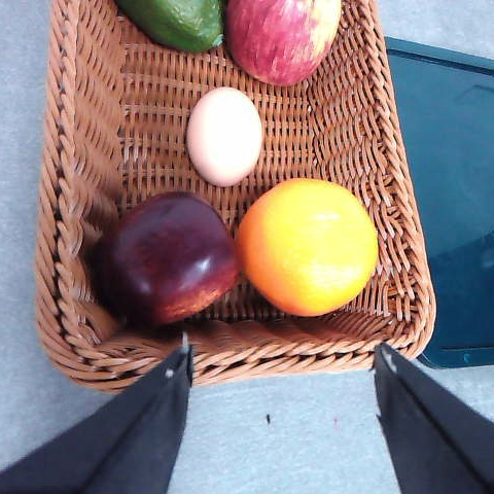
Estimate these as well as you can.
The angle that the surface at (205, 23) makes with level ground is 48 degrees.
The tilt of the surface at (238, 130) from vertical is 81 degrees.
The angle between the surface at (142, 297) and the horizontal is 48 degrees.
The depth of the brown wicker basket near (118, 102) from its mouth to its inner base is 5.8 centimeters.
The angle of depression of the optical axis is 66 degrees.
